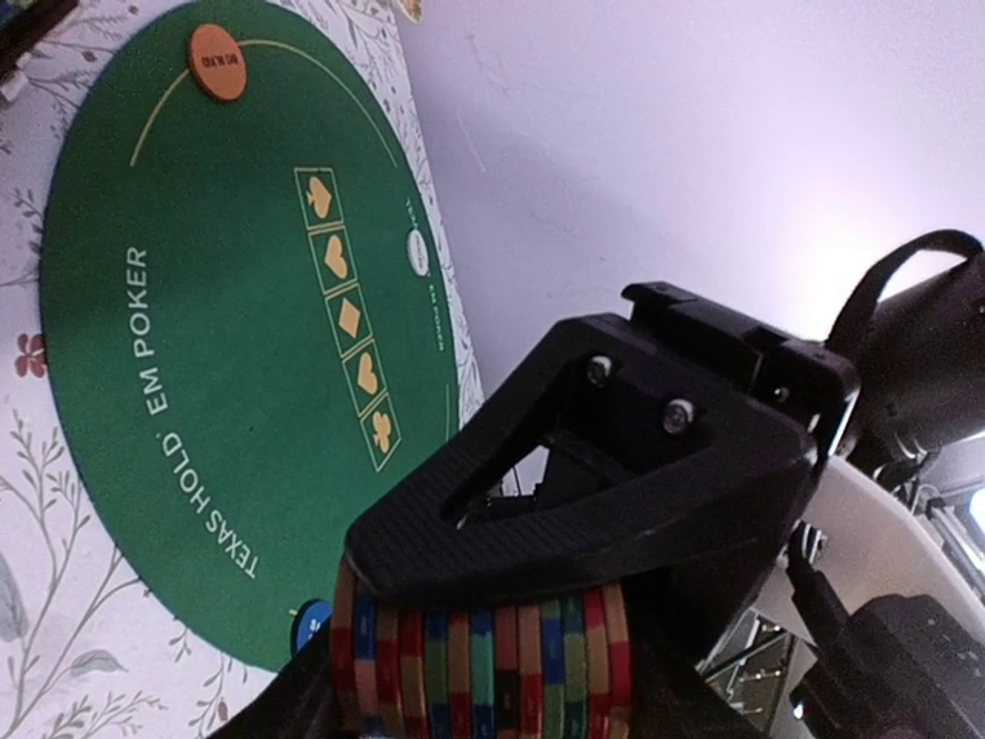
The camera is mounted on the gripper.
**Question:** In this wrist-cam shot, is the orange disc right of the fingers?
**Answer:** No.

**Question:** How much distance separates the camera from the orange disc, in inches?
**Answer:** 9.2 inches.

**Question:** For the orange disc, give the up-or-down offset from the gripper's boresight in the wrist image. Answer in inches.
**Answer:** Up: 5.4 inches.

